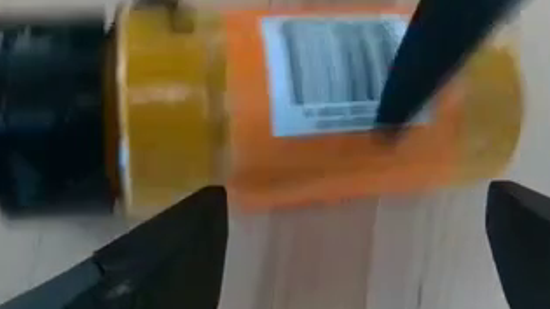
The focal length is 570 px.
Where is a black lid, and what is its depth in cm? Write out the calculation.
Location: (42, 103)
Opposite edges: (46, 18), (48, 214)
Apparent size = √((48 - 46)² + (214 - 18)²) = 196 px
Actual size ≈ 4.0 cm
Distance = focal length · actual size / apparent size = 570 · 4.0 / 196 = 11.6 cm
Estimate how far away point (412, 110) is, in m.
0.100
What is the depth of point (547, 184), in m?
0.173
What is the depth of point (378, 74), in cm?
11.6
